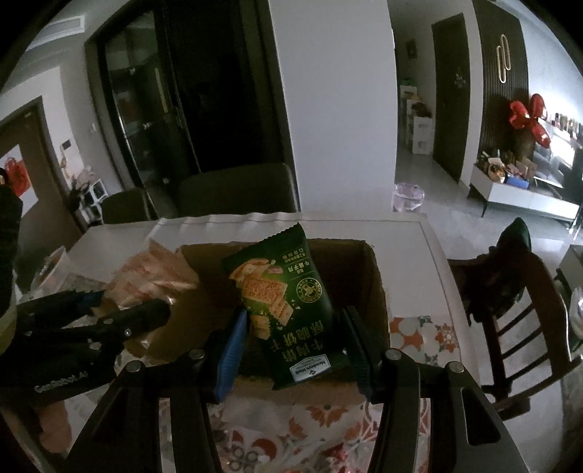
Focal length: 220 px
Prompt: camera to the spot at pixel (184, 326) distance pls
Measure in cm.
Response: 25.2 centimetres.

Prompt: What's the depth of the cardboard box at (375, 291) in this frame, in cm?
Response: 19.5 centimetres.

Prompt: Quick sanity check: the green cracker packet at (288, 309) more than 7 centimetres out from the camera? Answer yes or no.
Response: Yes.

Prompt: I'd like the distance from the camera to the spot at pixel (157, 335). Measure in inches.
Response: 7.6 inches.

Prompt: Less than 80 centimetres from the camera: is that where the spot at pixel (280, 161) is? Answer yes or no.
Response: No.

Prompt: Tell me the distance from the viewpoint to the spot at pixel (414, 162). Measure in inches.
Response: 100.3 inches.

